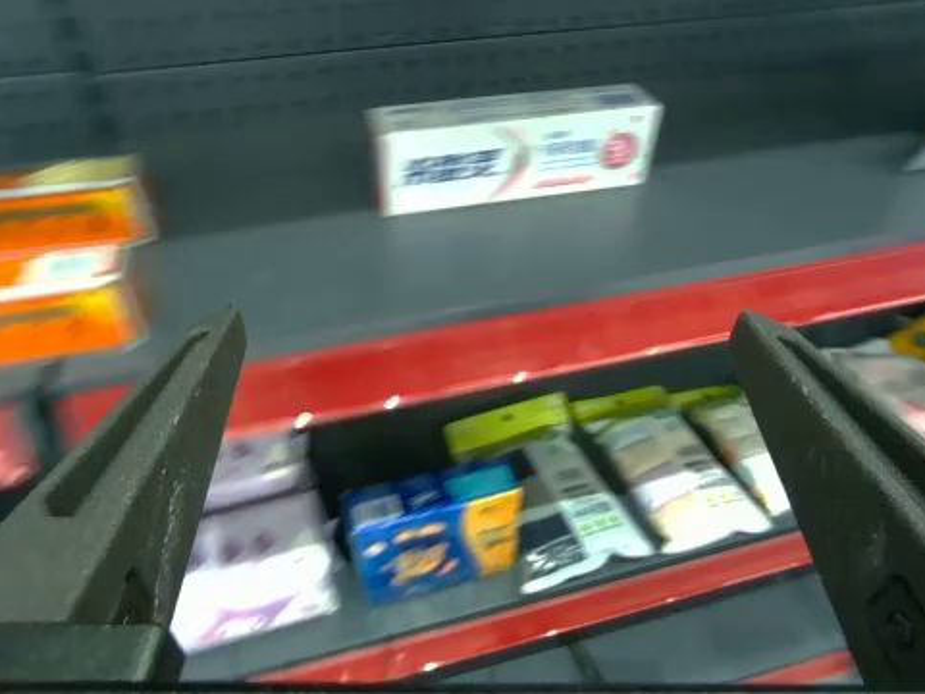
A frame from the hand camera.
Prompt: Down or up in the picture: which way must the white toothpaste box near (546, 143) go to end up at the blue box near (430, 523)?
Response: down

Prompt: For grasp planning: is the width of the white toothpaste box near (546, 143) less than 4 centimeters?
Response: no

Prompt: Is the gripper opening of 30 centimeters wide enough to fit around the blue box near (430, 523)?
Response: yes

